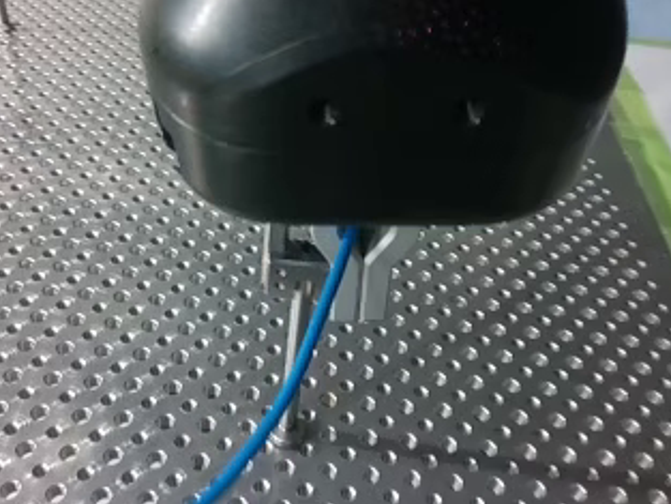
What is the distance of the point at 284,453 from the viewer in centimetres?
31.0

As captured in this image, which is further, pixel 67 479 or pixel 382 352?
pixel 382 352

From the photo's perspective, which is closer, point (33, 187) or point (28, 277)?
point (28, 277)

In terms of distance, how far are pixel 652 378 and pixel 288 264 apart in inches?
9.83

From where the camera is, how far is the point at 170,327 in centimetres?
35.8

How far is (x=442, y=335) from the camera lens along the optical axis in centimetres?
37.9

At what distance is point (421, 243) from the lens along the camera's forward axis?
0.438 meters

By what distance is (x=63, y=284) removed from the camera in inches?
14.68

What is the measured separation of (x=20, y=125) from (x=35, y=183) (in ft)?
0.237

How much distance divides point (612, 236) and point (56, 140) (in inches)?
15.98

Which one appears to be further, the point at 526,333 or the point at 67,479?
the point at 526,333

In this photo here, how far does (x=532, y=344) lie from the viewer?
15.03 inches

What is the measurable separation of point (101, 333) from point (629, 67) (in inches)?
23.53

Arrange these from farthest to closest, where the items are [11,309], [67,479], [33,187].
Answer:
1. [33,187]
2. [11,309]
3. [67,479]

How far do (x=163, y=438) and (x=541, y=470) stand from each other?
0.184 metres

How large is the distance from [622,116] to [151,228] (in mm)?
434

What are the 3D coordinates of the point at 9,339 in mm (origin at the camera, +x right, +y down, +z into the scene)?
(-173, 47, 339)

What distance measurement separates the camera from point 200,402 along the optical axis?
0.325 meters

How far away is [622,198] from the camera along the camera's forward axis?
50.6cm

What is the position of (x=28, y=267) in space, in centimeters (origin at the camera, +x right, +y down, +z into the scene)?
(-18.3, 0.9, 38.3)

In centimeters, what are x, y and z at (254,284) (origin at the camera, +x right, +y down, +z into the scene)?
(-4.9, 1.9, 39.2)

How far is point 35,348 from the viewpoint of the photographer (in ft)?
1.107

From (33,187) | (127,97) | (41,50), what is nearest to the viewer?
(33,187)
